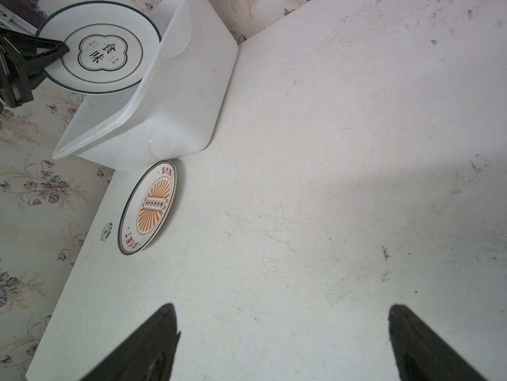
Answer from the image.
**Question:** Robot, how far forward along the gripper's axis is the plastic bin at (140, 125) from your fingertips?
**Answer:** 31.7 cm.

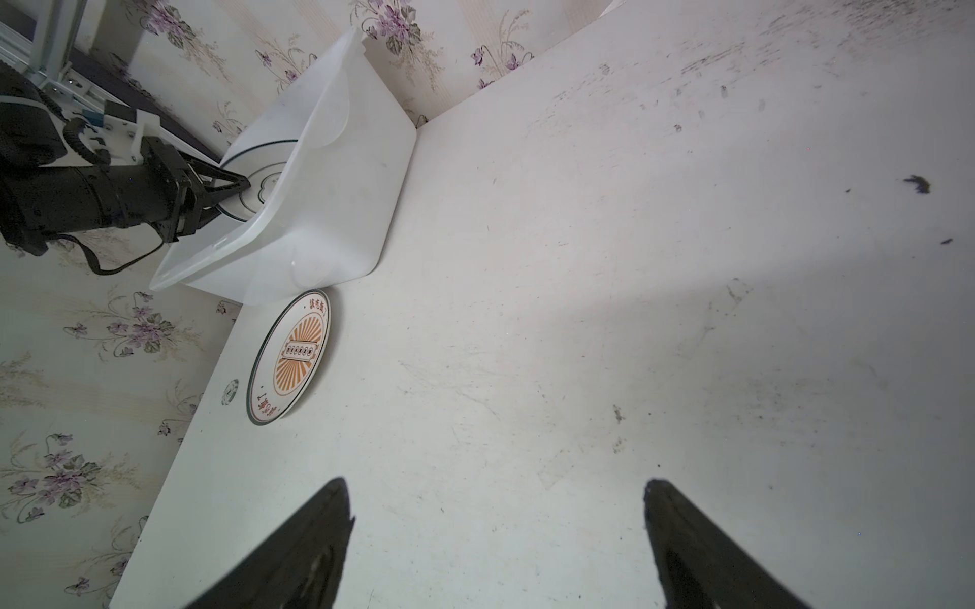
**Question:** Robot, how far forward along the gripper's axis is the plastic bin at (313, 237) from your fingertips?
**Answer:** 31.3 cm.

